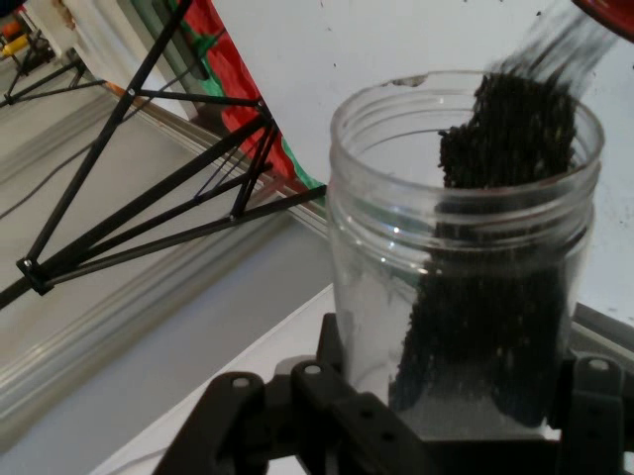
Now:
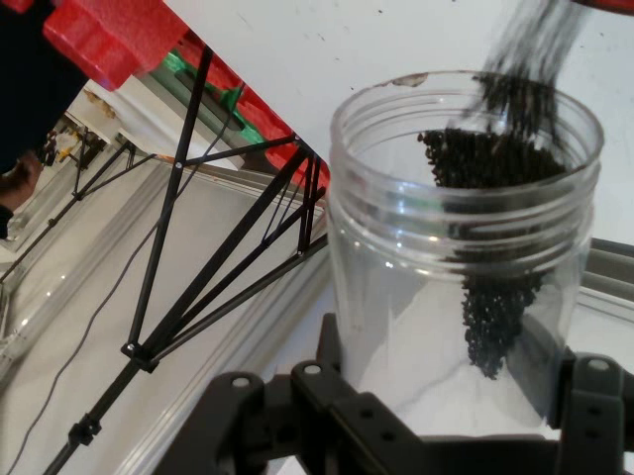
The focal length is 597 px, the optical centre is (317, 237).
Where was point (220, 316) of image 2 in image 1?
[132, 257]
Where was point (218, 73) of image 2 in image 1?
[198, 14]
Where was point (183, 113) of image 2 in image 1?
[150, 44]
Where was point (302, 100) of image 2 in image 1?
[279, 64]
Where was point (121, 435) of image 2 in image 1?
out of view
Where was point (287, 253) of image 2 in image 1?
[219, 215]
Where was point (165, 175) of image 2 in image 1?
[108, 107]
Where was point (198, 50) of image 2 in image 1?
out of view
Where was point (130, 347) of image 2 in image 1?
[27, 263]
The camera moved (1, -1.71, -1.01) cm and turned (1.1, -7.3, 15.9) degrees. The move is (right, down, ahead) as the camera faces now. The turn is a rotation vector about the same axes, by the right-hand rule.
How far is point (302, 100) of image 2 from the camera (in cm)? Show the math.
In image 1: (279, 64)
Lens distortion: small
Corrected for the turn = (279, 64) rotated by (-1.1, 7.3, -15.9) degrees = (310, 83)
Shift in y = 83 - 100 = -17 px
Pixels from centre = 83 - 237 = -154 px
Depth = (focal length * move down - pixels from centre * move ahead) / shift = (597 * (-1.71) - (-154) * (-1.01)) / (-17) = (-1020.87 - 155.54) / (-17) = -1176.41 / (-17) = 69.2 cm
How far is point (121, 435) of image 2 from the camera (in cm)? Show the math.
In image 1: out of view, so can't triangulate
Depth by eye ~ 132.7 cm
